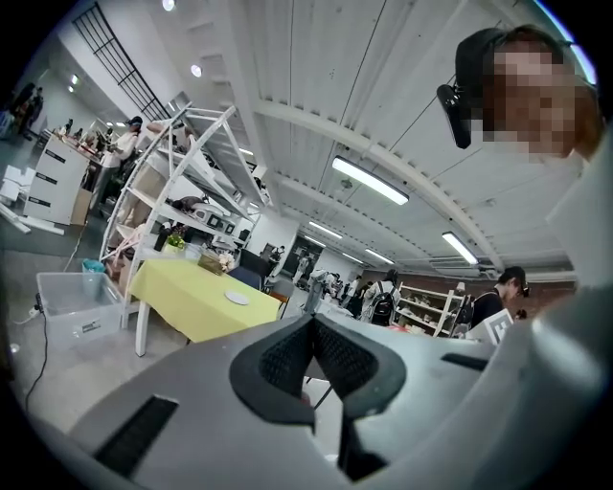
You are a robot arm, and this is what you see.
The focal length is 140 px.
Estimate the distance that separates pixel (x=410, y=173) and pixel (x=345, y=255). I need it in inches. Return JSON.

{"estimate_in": 157}

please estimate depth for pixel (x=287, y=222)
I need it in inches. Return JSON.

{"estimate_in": 240}

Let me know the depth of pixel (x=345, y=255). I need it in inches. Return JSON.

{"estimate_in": 209}

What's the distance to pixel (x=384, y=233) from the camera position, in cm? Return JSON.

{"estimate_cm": 350}

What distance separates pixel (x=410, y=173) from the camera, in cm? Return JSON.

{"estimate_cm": 155}

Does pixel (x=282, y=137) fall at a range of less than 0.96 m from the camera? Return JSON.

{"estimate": false}

